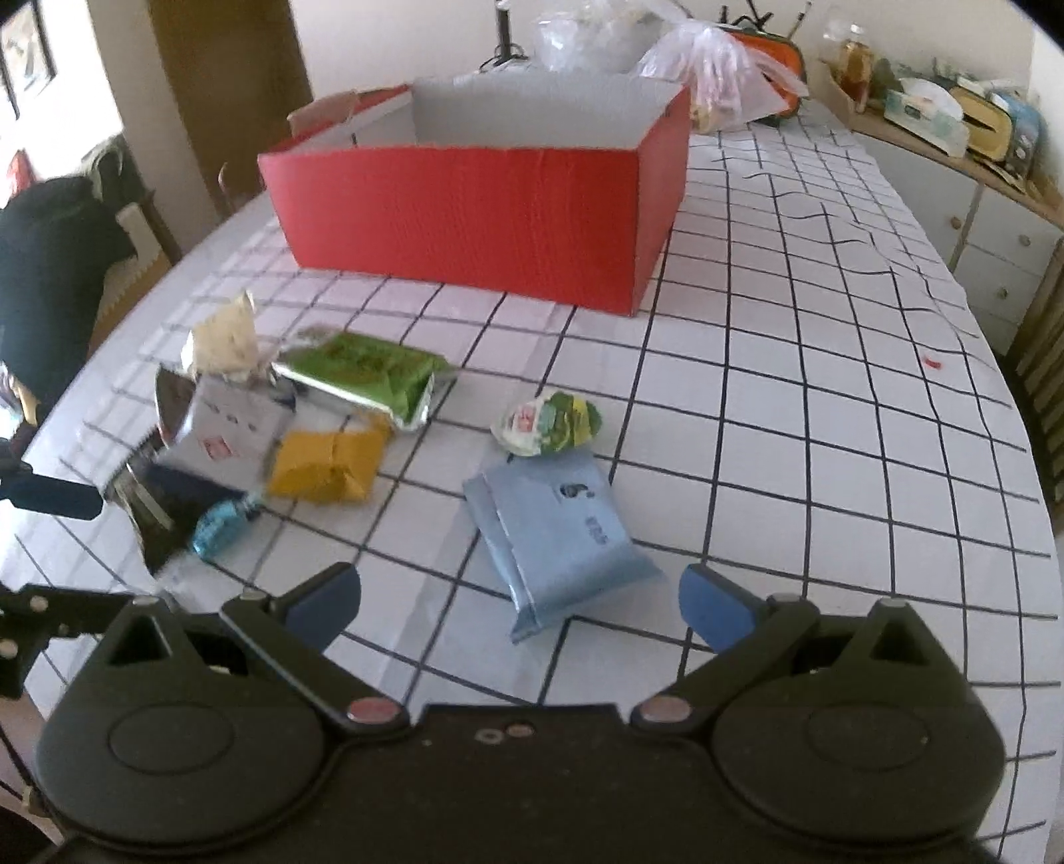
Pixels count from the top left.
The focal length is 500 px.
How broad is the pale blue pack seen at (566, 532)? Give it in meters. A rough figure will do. approx. 0.05 meters
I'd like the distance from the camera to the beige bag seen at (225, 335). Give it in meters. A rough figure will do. approx. 0.26 meters
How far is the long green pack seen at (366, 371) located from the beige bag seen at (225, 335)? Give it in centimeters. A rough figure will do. approx. 11 centimeters
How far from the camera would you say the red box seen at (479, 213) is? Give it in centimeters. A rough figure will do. approx. 26 centimeters
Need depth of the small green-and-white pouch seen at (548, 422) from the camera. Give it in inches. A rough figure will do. approx. 9 inches
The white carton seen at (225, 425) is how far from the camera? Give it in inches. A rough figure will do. approx. 9 inches
